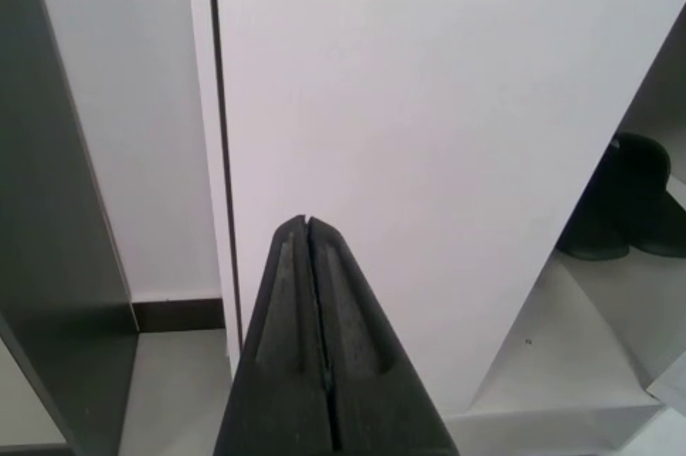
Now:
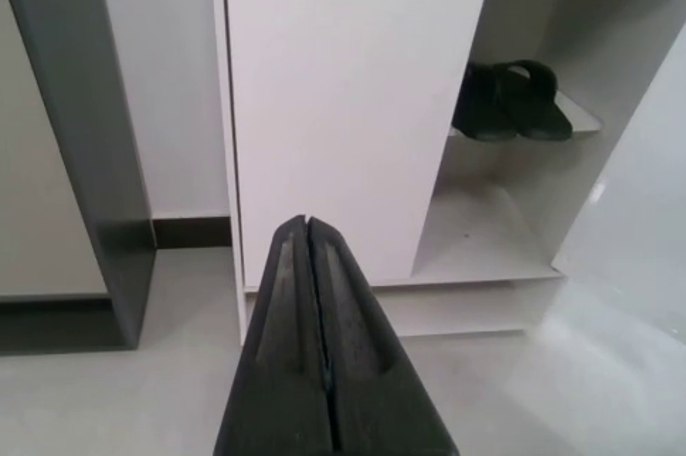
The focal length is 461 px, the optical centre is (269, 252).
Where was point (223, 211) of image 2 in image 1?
[216, 292]
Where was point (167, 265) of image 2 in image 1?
[153, 352]
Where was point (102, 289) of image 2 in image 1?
[60, 436]
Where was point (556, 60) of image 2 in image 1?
[655, 122]
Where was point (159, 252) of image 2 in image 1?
[142, 337]
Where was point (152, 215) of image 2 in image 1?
[132, 298]
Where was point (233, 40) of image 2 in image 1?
[234, 150]
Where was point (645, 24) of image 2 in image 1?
out of view
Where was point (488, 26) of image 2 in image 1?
hidden
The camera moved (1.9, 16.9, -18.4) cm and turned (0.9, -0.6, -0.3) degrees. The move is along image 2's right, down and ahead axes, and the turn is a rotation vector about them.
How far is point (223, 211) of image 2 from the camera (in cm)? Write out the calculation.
Same point in image 1: (216, 292)
Lens distortion: small
With the camera's turn undone = (216, 292) rotated by (-0.9, 0.6, 0.3) degrees = (221, 299)
Disparity in y = 299 − 211 = 88 px
Pixels from centre = 299 − 252 = 47 px
Depth = (focal length × move down − pixels from centre × move ahead) / disparity = (461 × 16.9 − 47 × (-18.4)) / 88 = (7790.9 − (-864.8)) / 88 = 8655.7 / 88 = 98.4 cm
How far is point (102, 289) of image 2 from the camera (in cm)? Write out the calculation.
Same point in image 1: (60, 436)
Lens distortion: small
With the camera's turn undone = (60, 436) rotated by (-0.9, 0.6, 0.3) degrees = (64, 442)
Disparity in y = 442 − 289 = 153 px
Pixels from centre = 442 − 252 = 190 px
Depth = (focal length × move down − pixels from centre × move ahead) / disparity = (461 × 16.9 − 190 × (-18.4)) / 153 = (7790.9 − (-3496)) / 153 = 11286.9 / 153 = 73.8 cm
